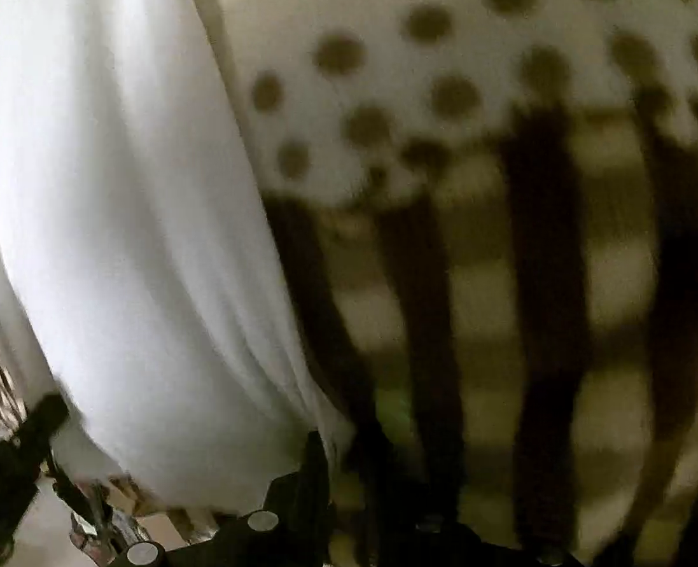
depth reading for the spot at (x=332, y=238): 0.087 m.
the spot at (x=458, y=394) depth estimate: 0.083 m.
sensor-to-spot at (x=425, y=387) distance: 0.086 m.
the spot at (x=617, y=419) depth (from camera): 0.063 m.
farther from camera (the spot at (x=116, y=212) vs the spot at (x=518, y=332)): The spot at (x=116, y=212).
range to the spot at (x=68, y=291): 0.116 m.
